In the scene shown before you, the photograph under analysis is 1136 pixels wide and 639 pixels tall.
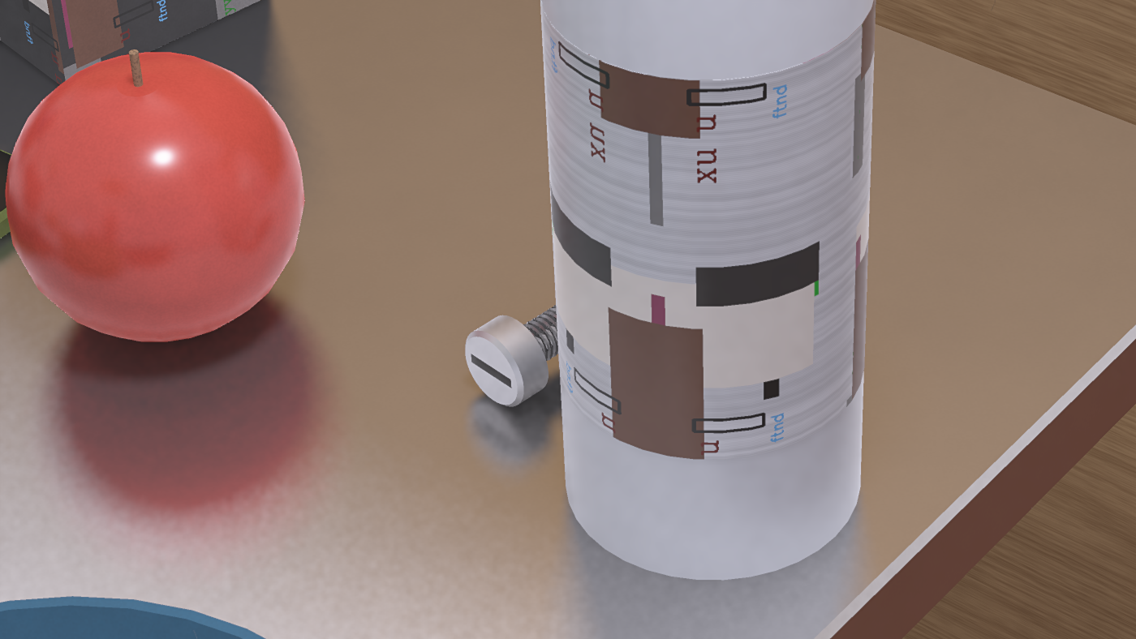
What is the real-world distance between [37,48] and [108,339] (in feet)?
0.451

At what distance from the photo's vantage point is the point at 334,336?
2.722ft

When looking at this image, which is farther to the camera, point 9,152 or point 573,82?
point 9,152

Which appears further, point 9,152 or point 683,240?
point 9,152

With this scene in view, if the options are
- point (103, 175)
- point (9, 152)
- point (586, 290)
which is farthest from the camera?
point (9, 152)

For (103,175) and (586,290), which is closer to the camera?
(586,290)

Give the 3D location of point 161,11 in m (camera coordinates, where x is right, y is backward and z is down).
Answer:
(-0.126, -0.937, -0.096)

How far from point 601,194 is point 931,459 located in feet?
0.471

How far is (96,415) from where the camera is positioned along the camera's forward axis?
2.648 feet

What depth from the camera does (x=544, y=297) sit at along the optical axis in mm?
839

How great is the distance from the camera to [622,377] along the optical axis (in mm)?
717

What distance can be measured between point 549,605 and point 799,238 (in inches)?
4.72

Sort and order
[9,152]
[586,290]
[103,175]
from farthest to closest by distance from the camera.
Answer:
[9,152], [103,175], [586,290]

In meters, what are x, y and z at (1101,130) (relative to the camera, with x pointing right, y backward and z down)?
(0.158, -0.891, -0.056)

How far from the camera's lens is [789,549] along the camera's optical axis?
29.46 inches

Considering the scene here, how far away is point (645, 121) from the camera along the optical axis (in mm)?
665

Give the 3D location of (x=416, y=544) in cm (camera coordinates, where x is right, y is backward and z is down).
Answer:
(-3.8, -76.3, 5.7)

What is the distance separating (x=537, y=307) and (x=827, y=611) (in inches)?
5.60

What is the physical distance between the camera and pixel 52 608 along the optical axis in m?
0.687

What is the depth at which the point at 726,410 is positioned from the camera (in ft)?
2.342

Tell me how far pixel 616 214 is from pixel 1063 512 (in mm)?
482

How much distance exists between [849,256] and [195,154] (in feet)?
0.601

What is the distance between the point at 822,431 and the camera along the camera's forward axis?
731 millimetres
